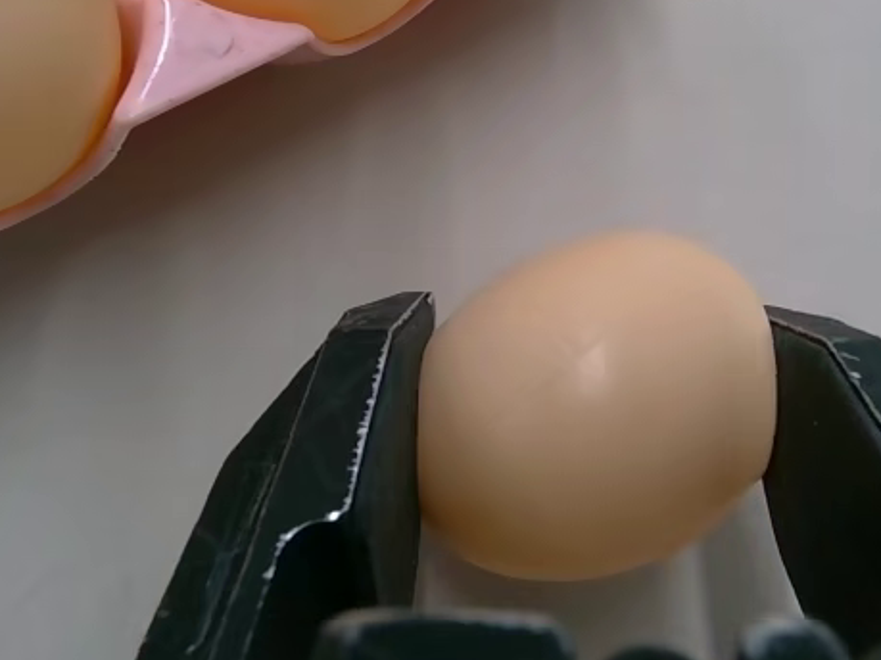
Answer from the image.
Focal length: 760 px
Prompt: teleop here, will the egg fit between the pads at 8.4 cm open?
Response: yes

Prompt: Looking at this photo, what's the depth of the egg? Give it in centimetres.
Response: 7.5

